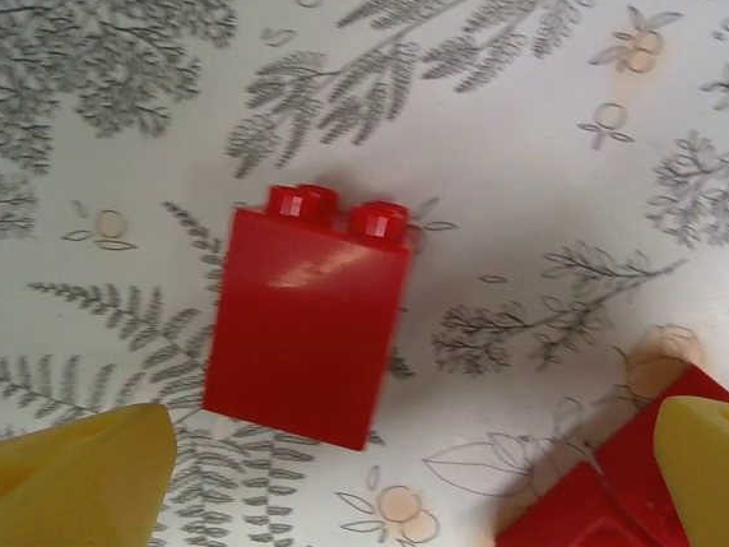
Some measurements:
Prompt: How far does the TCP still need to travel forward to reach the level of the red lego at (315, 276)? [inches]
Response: 0.2 in or so.

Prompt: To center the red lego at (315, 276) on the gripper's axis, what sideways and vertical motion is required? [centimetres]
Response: Shift 1.8 cm left and 2.9 cm up.

